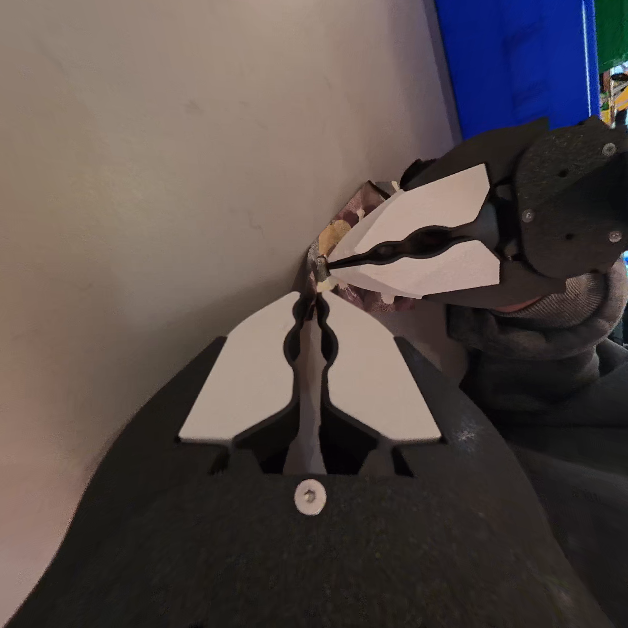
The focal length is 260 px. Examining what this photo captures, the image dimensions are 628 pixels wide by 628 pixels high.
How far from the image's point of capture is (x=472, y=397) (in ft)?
1.041

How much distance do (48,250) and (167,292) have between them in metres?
0.036

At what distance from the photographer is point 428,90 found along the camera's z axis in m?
0.260

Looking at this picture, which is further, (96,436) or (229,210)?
(229,210)

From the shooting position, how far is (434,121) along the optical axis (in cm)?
26.7

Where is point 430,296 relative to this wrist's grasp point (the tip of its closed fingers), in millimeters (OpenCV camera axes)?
(68, 0, 6)

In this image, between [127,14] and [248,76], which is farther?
[248,76]

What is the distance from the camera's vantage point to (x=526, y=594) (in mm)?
38

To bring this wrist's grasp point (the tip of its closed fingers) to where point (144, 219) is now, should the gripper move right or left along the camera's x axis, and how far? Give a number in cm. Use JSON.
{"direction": "left", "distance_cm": 6.5}

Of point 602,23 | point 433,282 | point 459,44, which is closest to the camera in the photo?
point 433,282

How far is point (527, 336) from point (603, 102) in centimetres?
261.5

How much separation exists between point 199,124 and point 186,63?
0.081 feet

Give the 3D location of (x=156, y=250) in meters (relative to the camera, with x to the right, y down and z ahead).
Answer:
(-0.063, -0.025, 0.105)

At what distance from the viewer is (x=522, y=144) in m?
0.131

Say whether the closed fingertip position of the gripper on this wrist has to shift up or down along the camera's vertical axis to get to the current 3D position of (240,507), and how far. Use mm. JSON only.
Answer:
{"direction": "down", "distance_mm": 45}

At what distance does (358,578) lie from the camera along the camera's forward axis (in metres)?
0.040

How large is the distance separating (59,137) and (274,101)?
102 mm

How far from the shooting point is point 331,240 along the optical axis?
168mm

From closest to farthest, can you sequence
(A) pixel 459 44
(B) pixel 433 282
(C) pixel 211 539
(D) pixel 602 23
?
(C) pixel 211 539, (B) pixel 433 282, (A) pixel 459 44, (D) pixel 602 23

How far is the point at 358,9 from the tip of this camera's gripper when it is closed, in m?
0.220

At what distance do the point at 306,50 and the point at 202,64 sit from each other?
7.6 centimetres

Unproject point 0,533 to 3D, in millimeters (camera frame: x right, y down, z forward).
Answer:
(-91, 64, 77)

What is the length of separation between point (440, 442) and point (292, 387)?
0.130 ft

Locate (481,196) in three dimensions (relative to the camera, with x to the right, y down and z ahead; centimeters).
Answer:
(8.7, -6.1, 13.7)

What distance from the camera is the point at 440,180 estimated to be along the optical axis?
5.40 inches

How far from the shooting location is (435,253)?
0.143 metres

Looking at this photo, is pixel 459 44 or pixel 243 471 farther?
pixel 459 44
